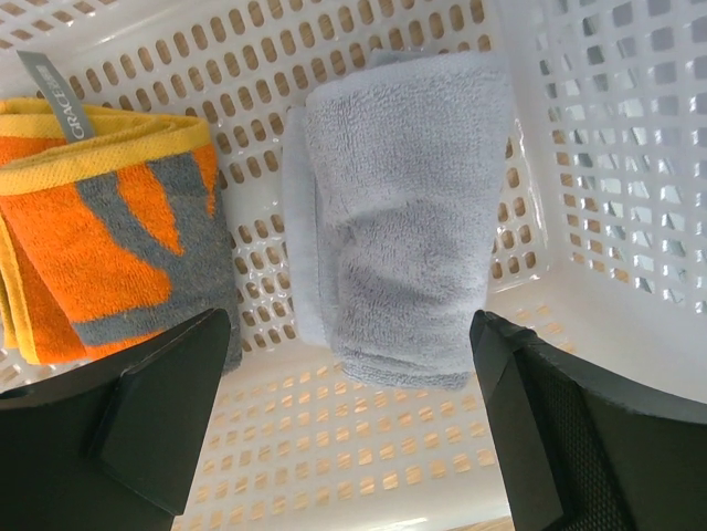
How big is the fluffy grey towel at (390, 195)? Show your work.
Physical size: about 13.2 cm
Opposite edges: (374, 383), (403, 62)
Size in the image = sqrt((403 - 374)^2 + (383 - 62)^2) = 322 px
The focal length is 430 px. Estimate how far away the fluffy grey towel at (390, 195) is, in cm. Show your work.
Depth = focal length * physical size / size in the image = 430 * 13.2 / 322 = 17.6 cm
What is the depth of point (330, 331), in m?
0.224
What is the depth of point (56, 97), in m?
0.192
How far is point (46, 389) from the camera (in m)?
0.075
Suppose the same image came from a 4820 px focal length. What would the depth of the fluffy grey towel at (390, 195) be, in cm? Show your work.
Depth = focal length * physical size / size in the image = 4820 * 13.2 / 322 = 197.6 cm
